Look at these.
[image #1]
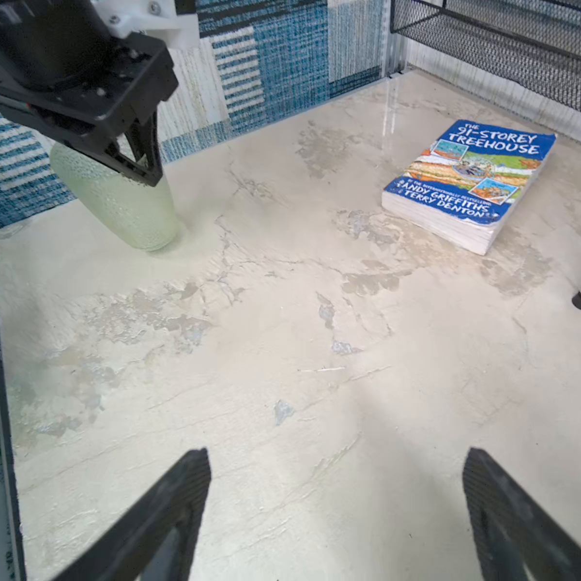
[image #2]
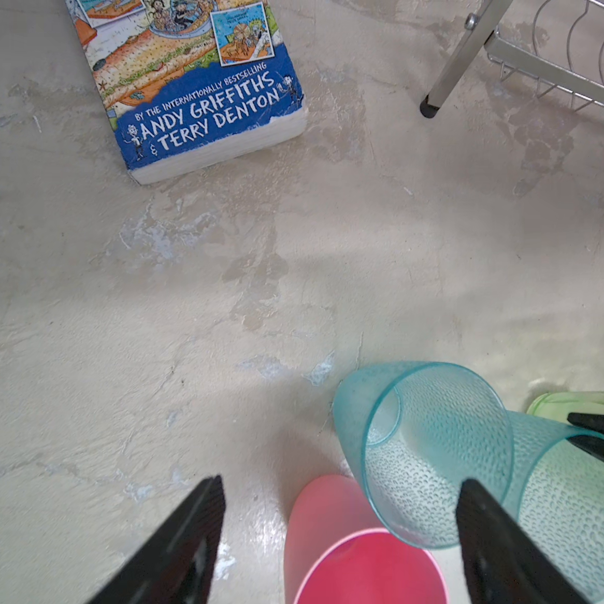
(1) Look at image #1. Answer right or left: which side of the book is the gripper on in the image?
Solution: left
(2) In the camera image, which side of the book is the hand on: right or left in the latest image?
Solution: right
